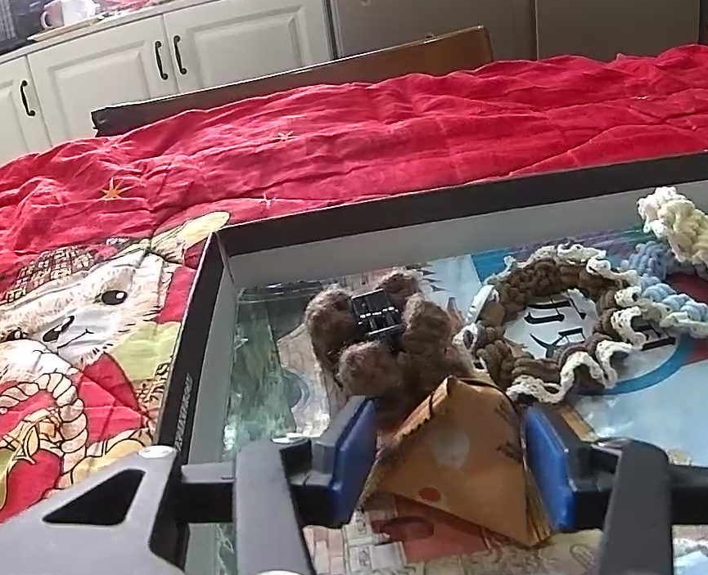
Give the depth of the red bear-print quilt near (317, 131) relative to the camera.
about 43 centimetres
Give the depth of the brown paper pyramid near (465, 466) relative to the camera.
about 15 centimetres
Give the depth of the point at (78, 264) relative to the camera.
about 34 centimetres
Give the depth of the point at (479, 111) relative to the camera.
about 43 centimetres
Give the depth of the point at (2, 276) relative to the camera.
about 34 centimetres
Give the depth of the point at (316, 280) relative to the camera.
about 27 centimetres
